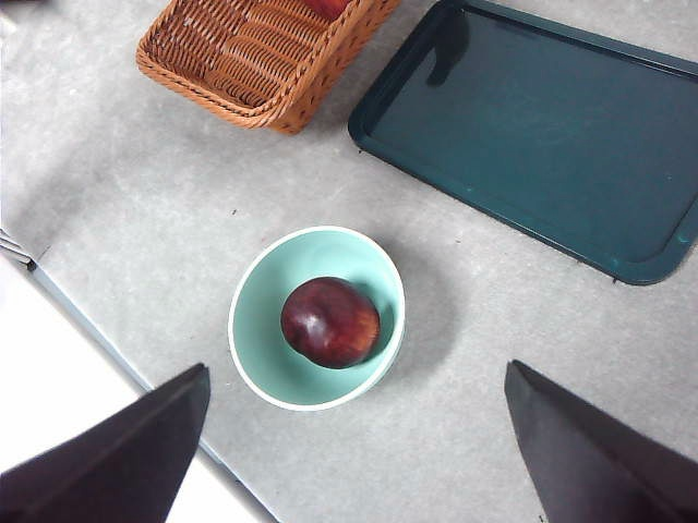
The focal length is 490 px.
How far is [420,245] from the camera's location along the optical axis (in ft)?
1.200

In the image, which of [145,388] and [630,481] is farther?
[145,388]

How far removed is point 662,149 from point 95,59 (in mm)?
587

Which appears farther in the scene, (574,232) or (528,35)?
(528,35)

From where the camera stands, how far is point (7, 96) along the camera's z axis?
607 millimetres

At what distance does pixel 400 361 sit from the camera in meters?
0.341

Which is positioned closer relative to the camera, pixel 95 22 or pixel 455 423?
pixel 455 423

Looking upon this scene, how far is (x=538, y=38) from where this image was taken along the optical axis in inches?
15.46

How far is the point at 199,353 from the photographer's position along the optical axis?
393 millimetres

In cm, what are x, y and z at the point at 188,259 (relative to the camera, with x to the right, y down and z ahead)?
(-14.8, 0.0, 42.9)

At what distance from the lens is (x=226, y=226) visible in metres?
0.429

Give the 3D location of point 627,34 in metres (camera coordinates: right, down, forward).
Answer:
(0.204, -0.171, 0.372)

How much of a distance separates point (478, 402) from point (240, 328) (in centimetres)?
16.3

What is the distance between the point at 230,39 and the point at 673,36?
386 mm

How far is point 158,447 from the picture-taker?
0.096m

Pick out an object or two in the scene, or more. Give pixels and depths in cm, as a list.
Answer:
- plum (329, 320): 30.4 cm
- teal bowl (253, 344): 33.7 cm

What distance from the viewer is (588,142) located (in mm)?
350

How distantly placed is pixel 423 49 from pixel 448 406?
297 mm
